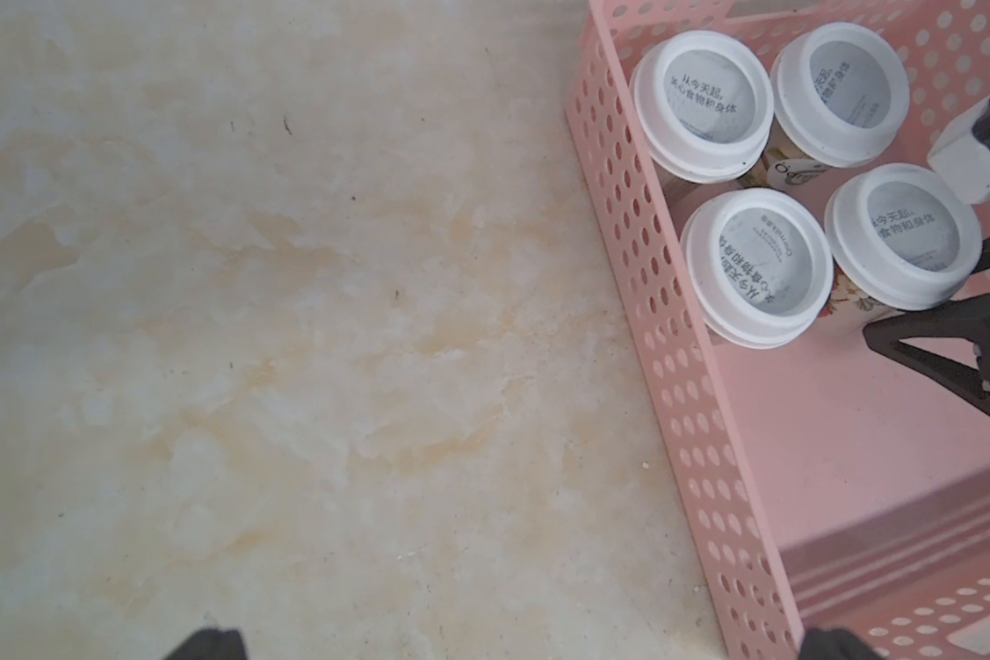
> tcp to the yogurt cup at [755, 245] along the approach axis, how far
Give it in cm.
approx. 19.6 centimetres
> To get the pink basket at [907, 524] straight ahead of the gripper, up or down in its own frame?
down
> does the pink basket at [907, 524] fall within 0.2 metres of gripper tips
no
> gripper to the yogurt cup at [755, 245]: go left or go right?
right
